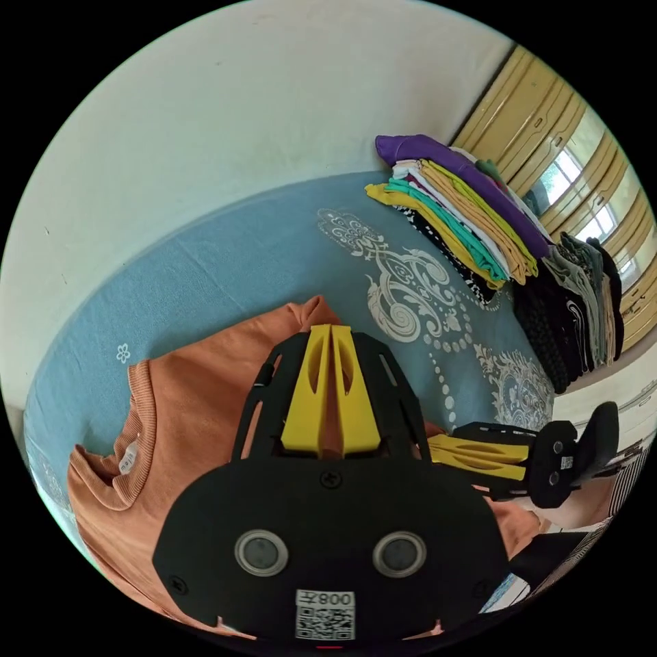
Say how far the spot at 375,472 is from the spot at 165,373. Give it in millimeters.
225
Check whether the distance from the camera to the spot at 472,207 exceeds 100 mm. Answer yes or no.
Yes.
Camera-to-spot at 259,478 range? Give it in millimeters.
46
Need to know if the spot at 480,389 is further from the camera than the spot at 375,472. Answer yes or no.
Yes.
